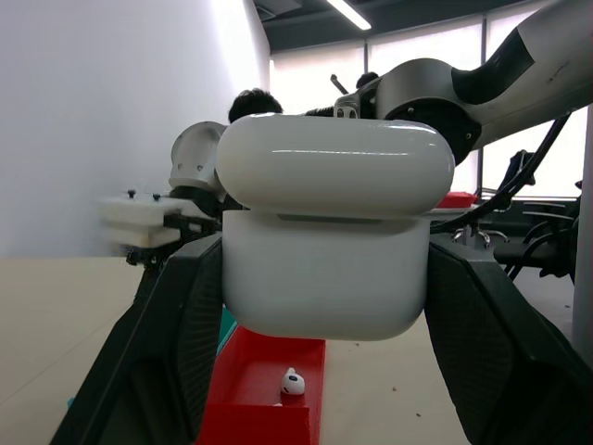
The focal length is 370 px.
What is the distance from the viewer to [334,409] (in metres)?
0.291

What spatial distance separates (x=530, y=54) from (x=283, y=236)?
24.8 cm

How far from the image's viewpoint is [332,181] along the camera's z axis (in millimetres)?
76

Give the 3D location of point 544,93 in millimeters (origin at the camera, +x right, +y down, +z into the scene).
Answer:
(170, -89, 246)

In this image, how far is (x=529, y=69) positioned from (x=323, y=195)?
0.243m

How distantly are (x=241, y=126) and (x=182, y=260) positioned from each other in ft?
0.105

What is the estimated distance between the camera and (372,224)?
0.281ft

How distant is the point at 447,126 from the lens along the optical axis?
0.891 ft

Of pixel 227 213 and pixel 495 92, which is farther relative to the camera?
pixel 495 92

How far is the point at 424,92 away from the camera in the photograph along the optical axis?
10.24 inches

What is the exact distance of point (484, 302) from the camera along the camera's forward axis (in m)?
0.065

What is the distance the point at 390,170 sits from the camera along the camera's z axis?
75 mm

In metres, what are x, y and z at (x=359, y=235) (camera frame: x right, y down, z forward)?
(0.015, 0.003, 0.085)

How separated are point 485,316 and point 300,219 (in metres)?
0.044

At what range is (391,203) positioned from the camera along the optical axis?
0.078 metres

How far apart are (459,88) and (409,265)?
0.229m

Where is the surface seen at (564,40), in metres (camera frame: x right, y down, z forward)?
(0.172, -0.118, 0.231)

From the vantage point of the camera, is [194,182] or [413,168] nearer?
[413,168]

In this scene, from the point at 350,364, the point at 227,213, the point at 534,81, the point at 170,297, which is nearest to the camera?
the point at 170,297

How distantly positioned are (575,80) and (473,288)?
252 mm

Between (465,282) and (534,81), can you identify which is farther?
(534,81)

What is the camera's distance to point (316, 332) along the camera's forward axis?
3.45 inches

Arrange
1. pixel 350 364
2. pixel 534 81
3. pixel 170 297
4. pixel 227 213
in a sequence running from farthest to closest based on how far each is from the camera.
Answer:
1. pixel 350 364
2. pixel 534 81
3. pixel 227 213
4. pixel 170 297
